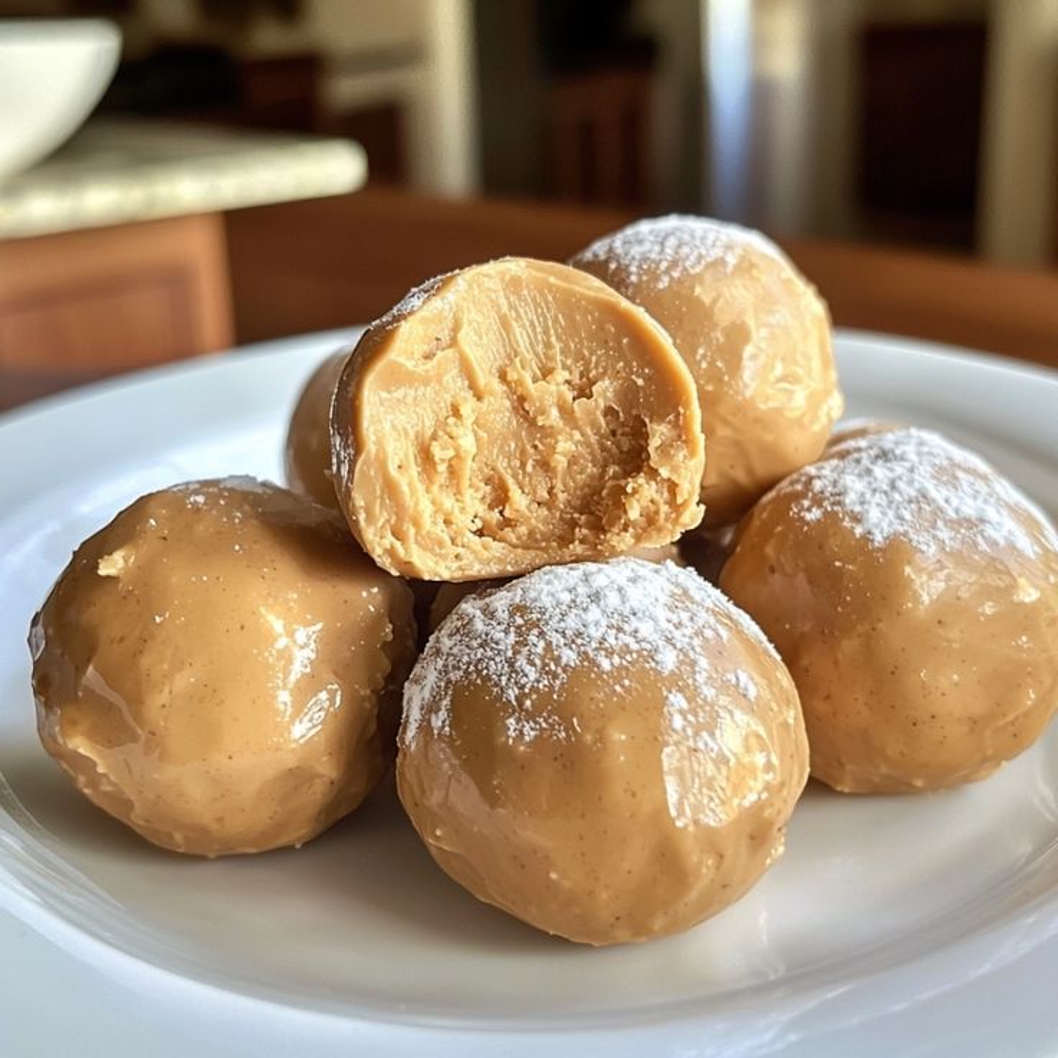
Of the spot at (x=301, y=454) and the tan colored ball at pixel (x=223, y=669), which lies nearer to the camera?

tan colored ball at pixel (x=223, y=669)

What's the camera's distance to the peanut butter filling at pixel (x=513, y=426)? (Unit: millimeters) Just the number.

206

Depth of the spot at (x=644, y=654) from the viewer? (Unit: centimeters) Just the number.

19.1

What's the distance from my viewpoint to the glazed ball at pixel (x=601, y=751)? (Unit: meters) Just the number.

0.185

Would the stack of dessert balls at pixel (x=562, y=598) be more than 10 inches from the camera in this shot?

Nope

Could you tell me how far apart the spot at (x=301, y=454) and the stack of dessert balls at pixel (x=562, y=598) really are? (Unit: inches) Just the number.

2.2

